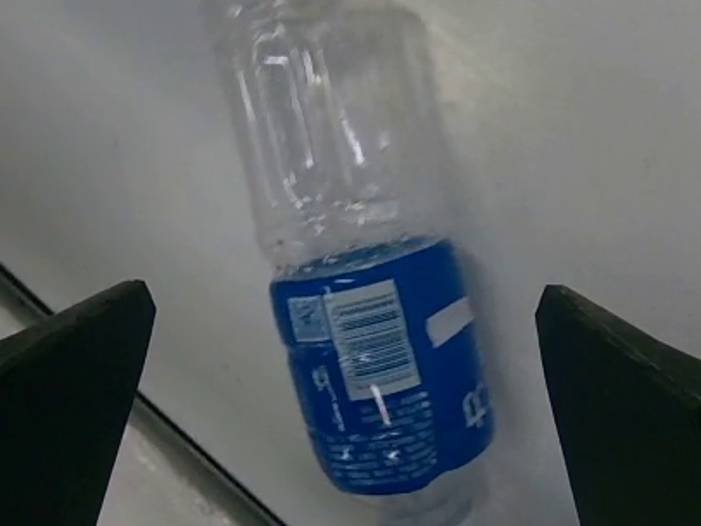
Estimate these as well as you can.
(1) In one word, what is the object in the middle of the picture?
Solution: Bottle
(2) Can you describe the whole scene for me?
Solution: A clear plastic bottle with a blue label lies on a pale, greyish surface. A dark gripper finger reaches in from each side, and a dark line runs diagonally across the lower left. The lighting is rather dim and the picture is a little blurry.
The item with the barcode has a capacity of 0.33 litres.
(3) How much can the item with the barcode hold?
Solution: It can hold 0.33 litres.
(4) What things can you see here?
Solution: I can see a clear plastic bottle with a blue label on a pale surface, and two dark gripper fingers at the sides.
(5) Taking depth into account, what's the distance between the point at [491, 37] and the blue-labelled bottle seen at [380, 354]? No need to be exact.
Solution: Around 122 millimetres, point to point.
